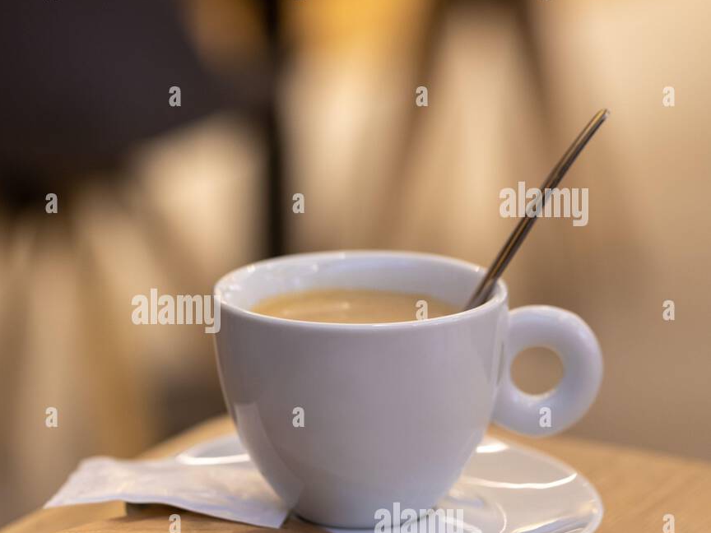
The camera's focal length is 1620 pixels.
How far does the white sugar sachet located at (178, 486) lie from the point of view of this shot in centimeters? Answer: 50.4 centimeters
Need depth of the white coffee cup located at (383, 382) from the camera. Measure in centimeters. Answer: 45.8 centimeters
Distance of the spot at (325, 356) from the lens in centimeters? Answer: 45.7 centimeters
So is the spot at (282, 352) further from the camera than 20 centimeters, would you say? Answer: Yes
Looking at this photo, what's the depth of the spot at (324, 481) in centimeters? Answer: 47.5 centimeters
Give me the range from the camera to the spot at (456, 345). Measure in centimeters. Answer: 46.2 centimeters
